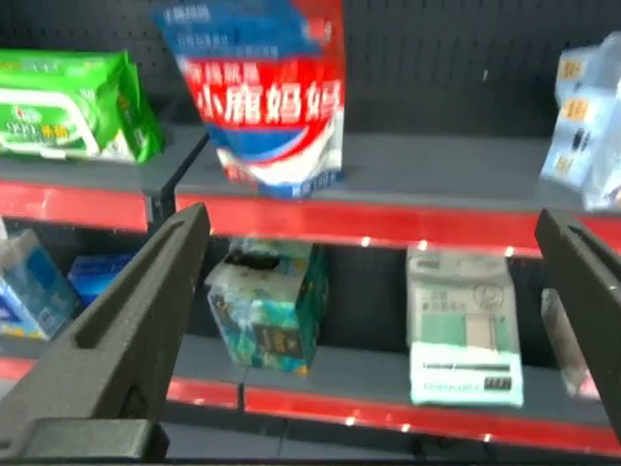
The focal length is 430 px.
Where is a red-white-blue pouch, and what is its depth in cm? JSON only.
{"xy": [256, 47], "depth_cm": 35.3}
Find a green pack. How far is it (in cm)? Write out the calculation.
Position in the image: (52, 104)
Edge pixels: (47, 157), (49, 53)
Span in the image = √((49 − 47)² + (157 − 53)²) = 104 px
Physical span ≈ 11.3 cm
Distance = focal length × physical span / span in the image = 430 × 11.3 / 104 = 46.7 cm
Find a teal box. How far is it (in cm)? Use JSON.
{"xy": [0, 277], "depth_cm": 69.9}
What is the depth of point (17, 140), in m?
0.48
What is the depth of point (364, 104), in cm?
59.6
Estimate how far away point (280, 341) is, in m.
0.66
